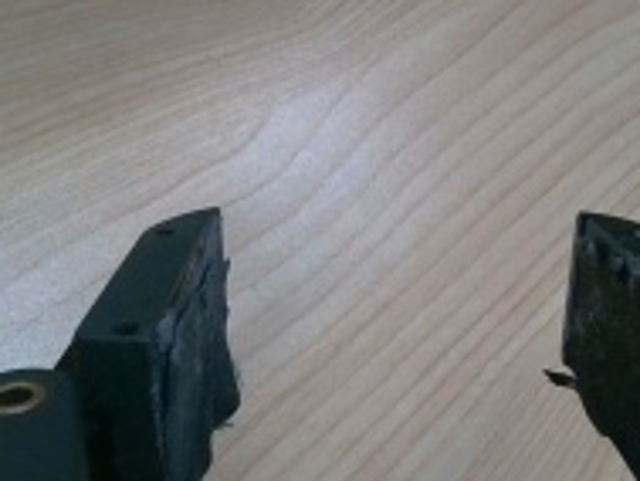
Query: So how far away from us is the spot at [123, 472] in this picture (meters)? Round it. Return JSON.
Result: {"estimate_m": 0.07}
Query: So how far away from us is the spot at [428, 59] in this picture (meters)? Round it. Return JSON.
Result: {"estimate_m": 0.20}
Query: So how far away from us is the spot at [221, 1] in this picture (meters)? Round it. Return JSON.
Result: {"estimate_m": 0.18}
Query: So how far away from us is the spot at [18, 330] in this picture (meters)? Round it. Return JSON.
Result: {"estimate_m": 0.13}
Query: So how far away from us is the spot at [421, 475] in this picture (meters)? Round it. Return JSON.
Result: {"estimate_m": 0.15}
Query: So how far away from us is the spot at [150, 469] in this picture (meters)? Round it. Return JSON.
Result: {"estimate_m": 0.07}
